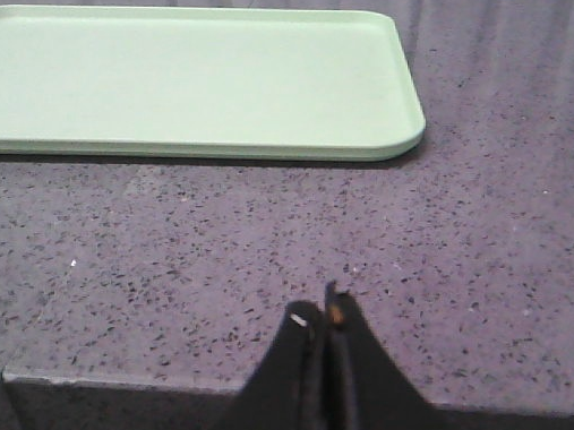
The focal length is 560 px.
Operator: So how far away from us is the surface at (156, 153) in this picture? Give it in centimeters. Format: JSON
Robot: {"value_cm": 30.1}
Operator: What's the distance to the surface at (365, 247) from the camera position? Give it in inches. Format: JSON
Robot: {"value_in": 9.5}
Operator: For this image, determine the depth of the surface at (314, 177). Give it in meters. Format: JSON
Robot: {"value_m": 0.289}
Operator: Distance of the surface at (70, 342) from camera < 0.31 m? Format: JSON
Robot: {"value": true}
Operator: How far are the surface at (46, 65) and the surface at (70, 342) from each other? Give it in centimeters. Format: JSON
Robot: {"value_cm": 28.6}
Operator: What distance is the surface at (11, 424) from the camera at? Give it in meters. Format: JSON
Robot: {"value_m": 0.193}
